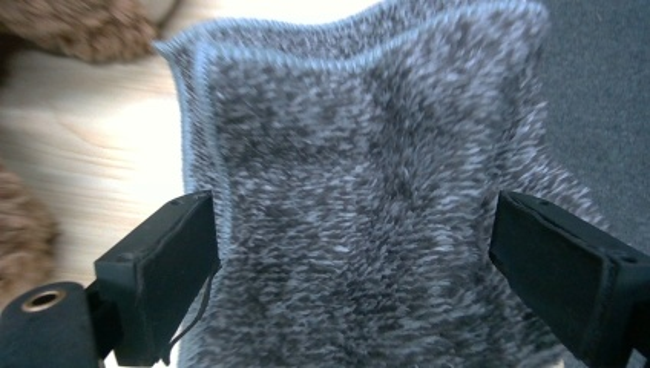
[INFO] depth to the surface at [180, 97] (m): 0.134
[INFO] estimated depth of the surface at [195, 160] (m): 0.118
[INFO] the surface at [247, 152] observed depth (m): 0.120
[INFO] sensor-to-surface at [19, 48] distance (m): 0.157
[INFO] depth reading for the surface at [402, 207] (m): 0.119
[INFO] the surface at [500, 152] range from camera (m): 0.121
